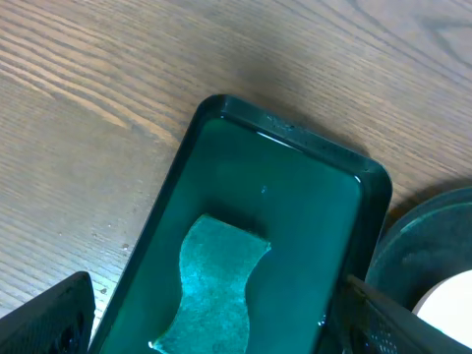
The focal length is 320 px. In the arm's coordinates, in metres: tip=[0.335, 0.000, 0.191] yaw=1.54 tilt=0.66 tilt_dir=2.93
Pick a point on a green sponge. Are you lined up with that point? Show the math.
Green sponge: at (222, 251)
Where the gripper would land, going straight down: (183, 257)
Offset right in the picture ≈ 0.032 m
Offset up in the picture ≈ 0.005 m
Picture right, in the arm's axes = (cos(yaw), sin(yaw)) = (cos(1.54), sin(1.54)) = (0.031, 1.000)
Picture up, in the arm's axes = (-sin(yaw), cos(yaw)) = (-1.000, 0.031)
Move = offset right × picture right + offset up × picture up = 0.032 × (0.031, 1.000) + 0.005 × (-1.000, 0.031) = (-0.004, 0.032) m
Goal = tip + move = (0.335, 0.000) + (-0.004, 0.032) = (0.331, 0.032) m
Length of the move = √((-0.004)² + 0.032²) = 0.032 m
Lined up (within 0.02 m)? 0.032 ≥ 0.02, so no
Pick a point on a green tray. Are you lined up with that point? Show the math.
Green tray: at (262, 175)
Where the gripper would land, going straight down: (183, 257)
Offset right in the picture ≈ 0.073 m
Offset up in the picture ≈ 0.075 m
Picture right, in the arm's axes = (cos(yaw), sin(yaw)) = (cos(1.54), sin(1.54)) = (0.031, 1.000)
Picture up, in the arm's axes = (-sin(yaw), cos(yaw)) = (-1.000, 0.031)
Move = offset right × picture right + offset up × picture up = 0.073 × (0.031, 1.000) + 0.075 × (-1.000, 0.031) = (-0.073, 0.075) m
Goal = tip + move = (0.335, 0.000) + (-0.073, 0.075) = (0.262, 0.075) m
Length of the move = √((-0.073)² + 0.075²) = 0.105 m
Lined up (within 0.02 m)? 0.105 ≥ 0.02, so no
